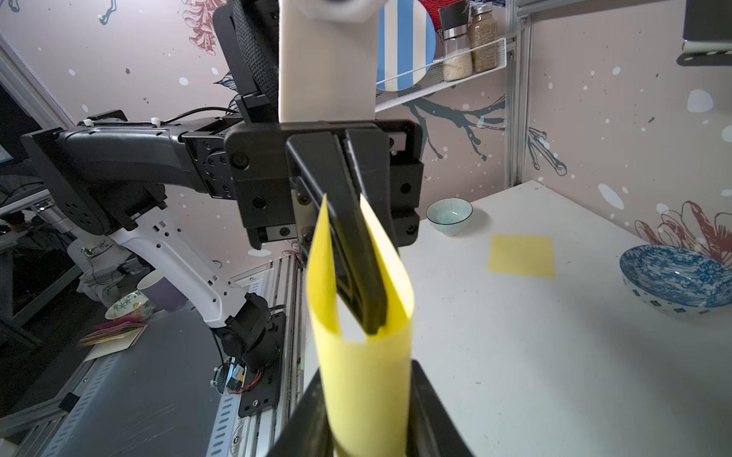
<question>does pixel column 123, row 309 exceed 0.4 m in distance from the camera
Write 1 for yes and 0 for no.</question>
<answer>1</answer>
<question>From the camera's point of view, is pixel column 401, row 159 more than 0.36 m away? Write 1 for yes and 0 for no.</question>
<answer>0</answer>
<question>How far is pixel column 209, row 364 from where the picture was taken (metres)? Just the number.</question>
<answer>0.555</answer>
